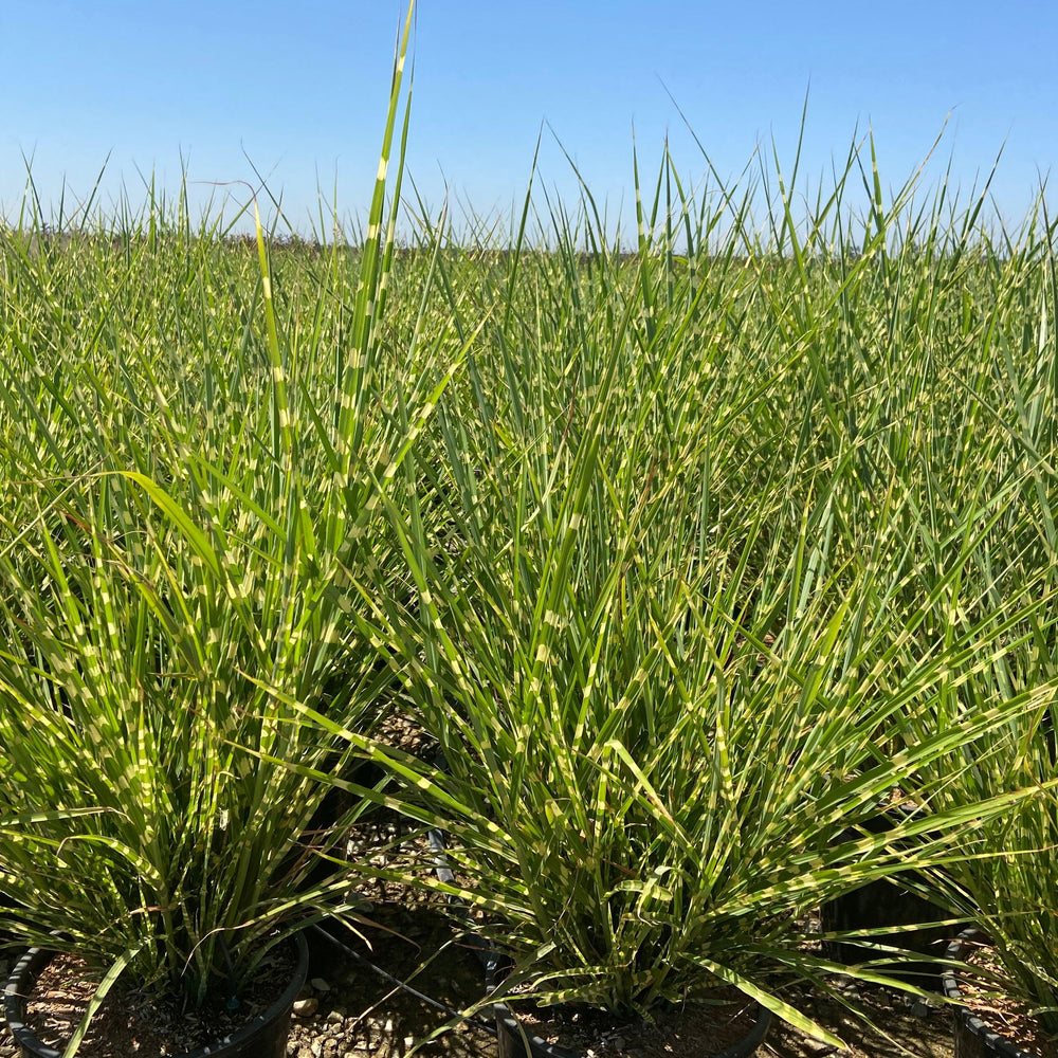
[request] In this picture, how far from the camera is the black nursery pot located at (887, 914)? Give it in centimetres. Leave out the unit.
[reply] 159
